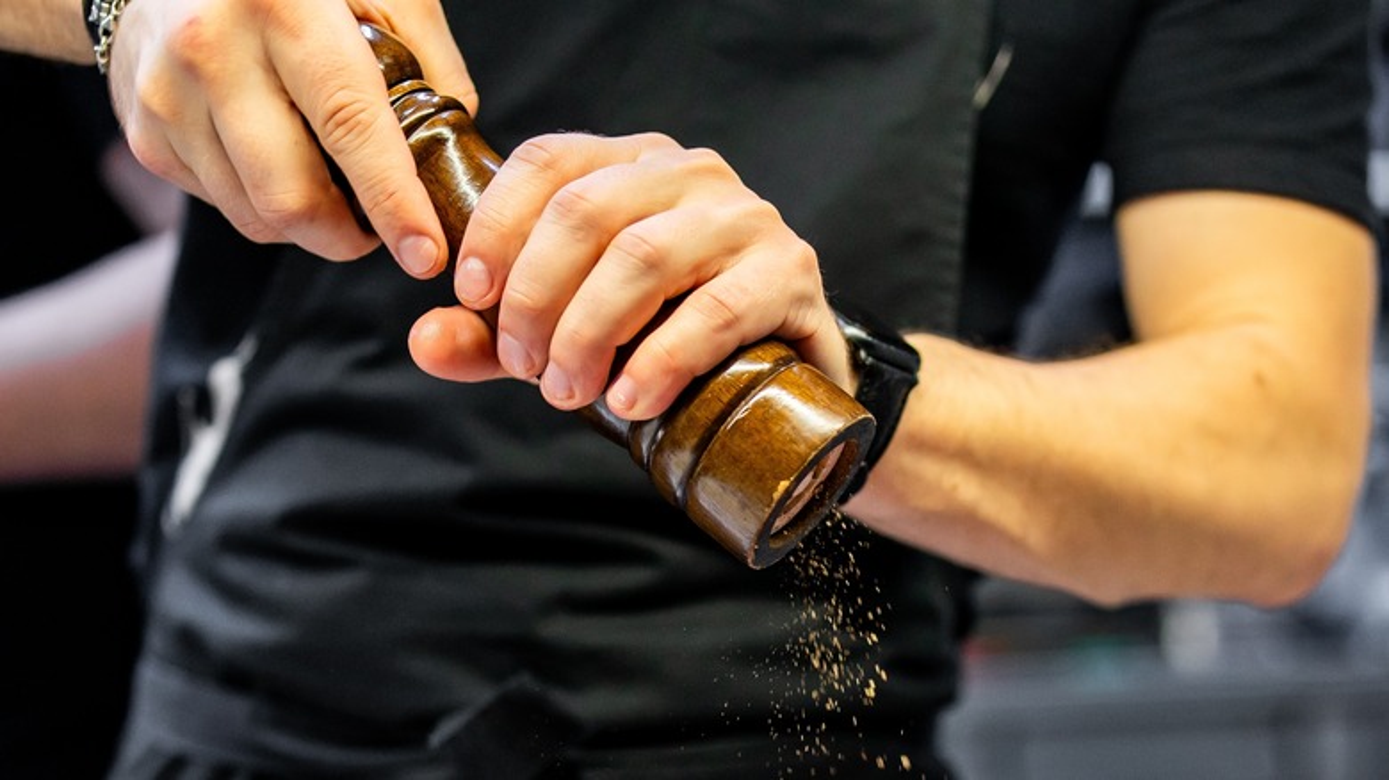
<question>How far away from the viewer does the point at <681, 9> sit? Use a full sentence.</question>
<answer>From where the picture was taken, the point at <681, 9> is about 0.893 metres away.</answer>
<question>Of the two, the wooden pepper grinder @ <725, 419> and the point at <821, 63>, which one is farther back? Use a full sentence.</question>
<answer>Between the wooden pepper grinder @ <725, 419> and the point at <821, 63>, the more distant from the lens is the point at <821, 63>.</answer>
<question>How far off is the wooden pepper grinder @ <725, 419> from the point at <779, 66>? Use a full sentence.</question>
<answer>The wooden pepper grinder @ <725, 419> lies at a distance from the point at <779, 66> of about 0.259 metres.</answer>
